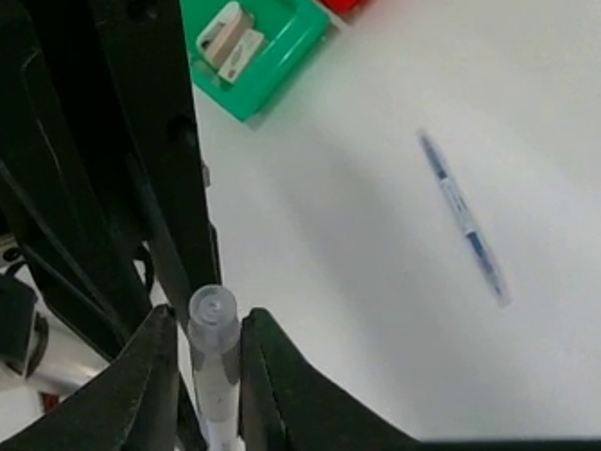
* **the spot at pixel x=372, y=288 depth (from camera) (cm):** 51.4
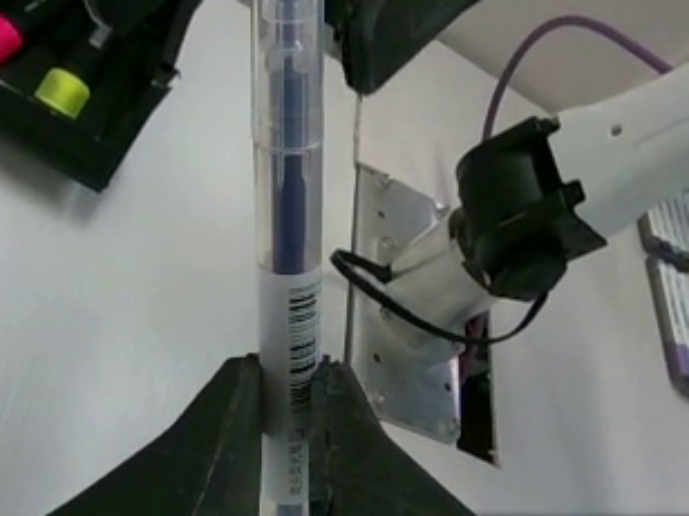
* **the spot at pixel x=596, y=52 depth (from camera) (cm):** 83.6
